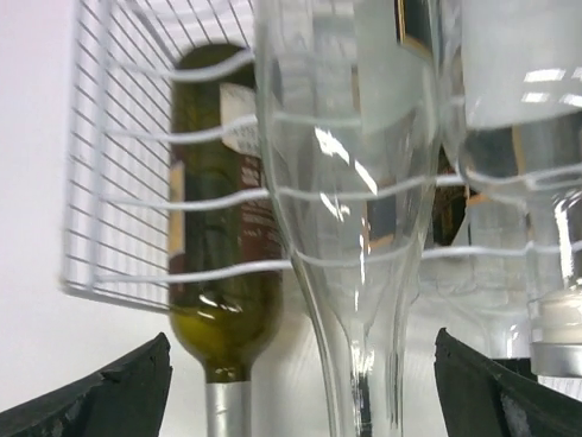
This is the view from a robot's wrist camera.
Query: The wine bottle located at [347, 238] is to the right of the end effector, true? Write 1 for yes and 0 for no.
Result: 1
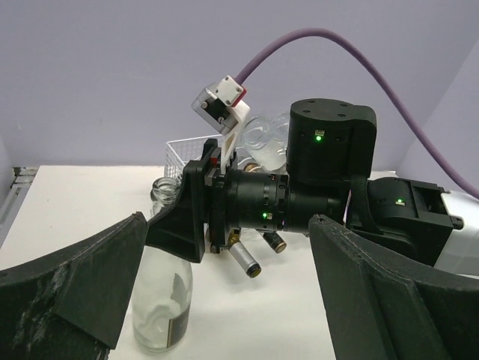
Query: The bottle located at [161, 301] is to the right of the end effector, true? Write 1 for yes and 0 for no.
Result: 0
